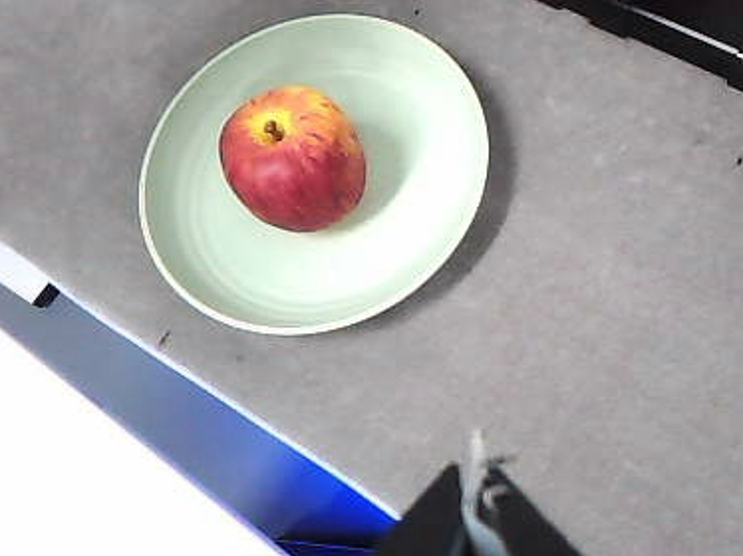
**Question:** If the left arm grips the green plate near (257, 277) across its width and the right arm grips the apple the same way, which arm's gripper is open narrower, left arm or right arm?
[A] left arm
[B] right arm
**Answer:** B

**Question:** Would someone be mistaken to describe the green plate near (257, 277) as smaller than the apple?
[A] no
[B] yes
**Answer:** B

